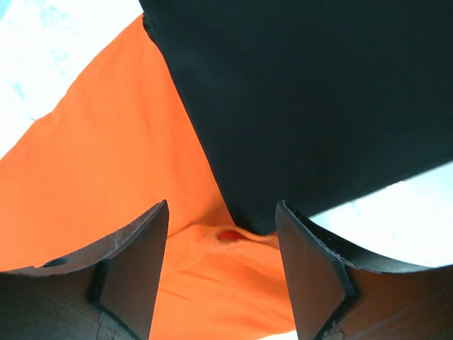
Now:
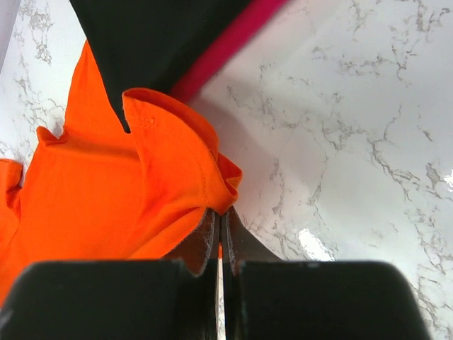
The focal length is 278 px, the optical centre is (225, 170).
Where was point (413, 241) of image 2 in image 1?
out of view
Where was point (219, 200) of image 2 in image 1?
moved
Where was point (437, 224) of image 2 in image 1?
out of view
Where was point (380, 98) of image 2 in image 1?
out of view
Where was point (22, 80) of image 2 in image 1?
[18, 85]
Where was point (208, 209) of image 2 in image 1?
on the gripper
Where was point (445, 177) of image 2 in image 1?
out of view
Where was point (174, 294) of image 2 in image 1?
on the gripper
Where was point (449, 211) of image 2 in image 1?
out of view
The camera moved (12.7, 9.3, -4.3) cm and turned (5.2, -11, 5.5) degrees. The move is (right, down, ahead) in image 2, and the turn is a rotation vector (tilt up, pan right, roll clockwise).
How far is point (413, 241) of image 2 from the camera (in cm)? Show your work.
In image 1: out of view, so can't triangulate
Estimated depth ≈ 15.6 cm
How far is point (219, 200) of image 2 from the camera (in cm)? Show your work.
In image 1: it moved, so can't triangulate
Estimated depth ≈ 14.4 cm
